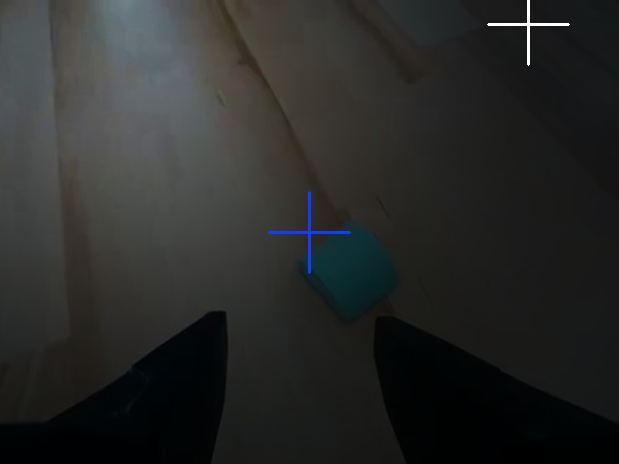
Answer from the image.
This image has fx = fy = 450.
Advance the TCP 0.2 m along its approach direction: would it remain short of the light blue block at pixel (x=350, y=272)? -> no
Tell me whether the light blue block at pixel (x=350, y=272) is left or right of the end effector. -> right
